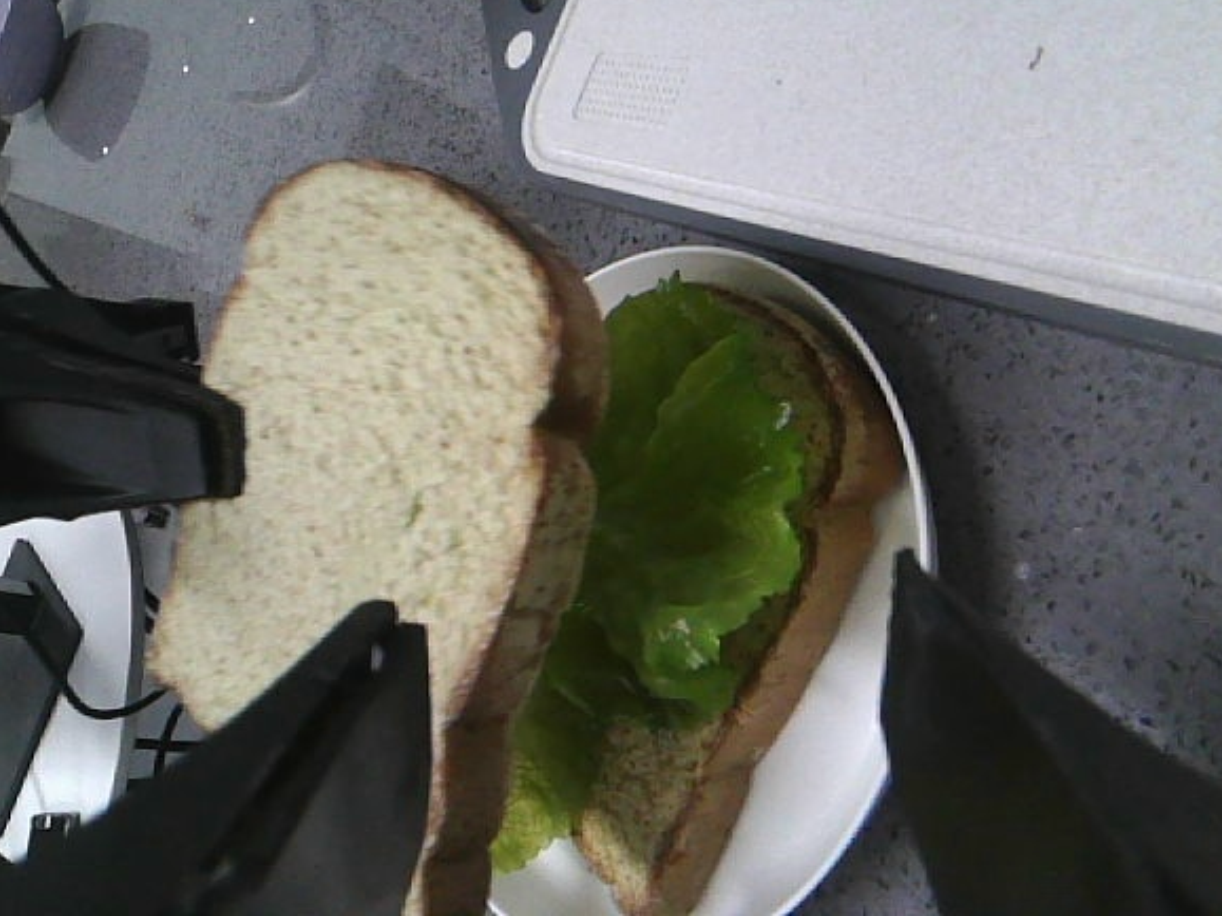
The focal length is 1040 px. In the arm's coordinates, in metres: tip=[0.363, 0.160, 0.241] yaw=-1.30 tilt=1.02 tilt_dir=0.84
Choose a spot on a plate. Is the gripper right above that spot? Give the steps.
Plate: at (819, 779)
Going straight down, the gripper lands at: (1096, 752)
Error right in the picture: about -0.059 m
Error up in the picture: about -0.001 m
Picture right, in the arm's axes = (cos(yaw), sin(yaw)) = (cos(-1.30), sin(-1.30)) = (0.267, -0.964)
Picture up, in the arm's axes = (-sin(yaw), cos(yaw)) = (0.964, 0.267)
Move = error right * picture right + error up * picture up = -0.059 * (0.267, -0.964) + (-0.001) * (0.964, 0.267) = (-0.017, 0.057) m
Target = tip + move = (0.363, 0.160) + (-0.017, 0.057) = (0.346, 0.217) m
Distance to move = sqrt((-0.017)^2 + 0.057^2) = 0.059 m
Lined up (within 0.02 m)? 0.059 >= 0.02, so no
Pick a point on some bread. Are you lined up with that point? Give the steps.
Bread: at (408, 347)
Going straight down, the gripper lands at: (1096, 752)
Error right in the picture: about -0.072 m
Error up in the picture: about 0.072 m
Picture right, in the arm's axes = (cos(yaw), sin(yaw)) = (cos(-1.30), sin(-1.30)) = (0.267, -0.964)
Picture up, in the arm's axes = (-sin(yaw), cos(yaw)) = (0.964, 0.267)
Move = error right * picture right + error up * picture up = -0.072 * (0.267, -0.964) + 0.072 * (0.964, 0.267) = (0.050, 0.089) m
Target = tip + move = (0.363, 0.160) + (0.050, 0.089) = (0.413, 0.249) m
Distance to move = sqrt(0.050^2 + 0.089^2) = 0.102 m
Lined up (within 0.02 m)? 0.102 >= 0.02, so no
